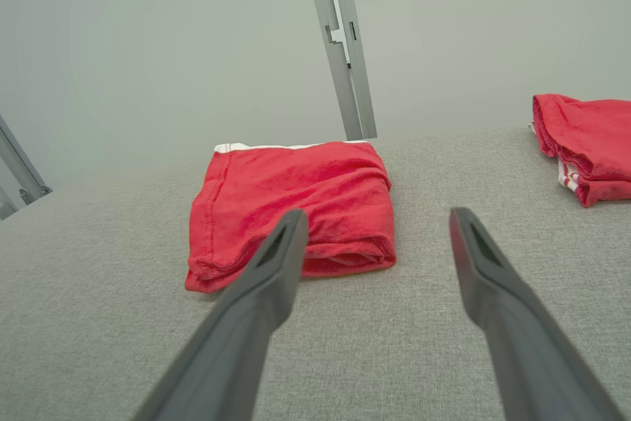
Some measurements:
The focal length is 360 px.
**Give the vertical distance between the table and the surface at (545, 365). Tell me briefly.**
It's 5.7 inches up.

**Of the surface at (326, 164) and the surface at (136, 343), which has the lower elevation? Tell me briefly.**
It's the surface at (136, 343).

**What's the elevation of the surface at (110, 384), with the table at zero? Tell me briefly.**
It's 0.0 inches up.

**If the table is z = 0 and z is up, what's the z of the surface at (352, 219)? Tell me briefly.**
It's 1.8 inches up.

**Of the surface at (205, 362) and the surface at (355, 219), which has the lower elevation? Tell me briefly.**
It's the surface at (355, 219).

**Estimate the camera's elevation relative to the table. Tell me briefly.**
It's 8.2 inches up.

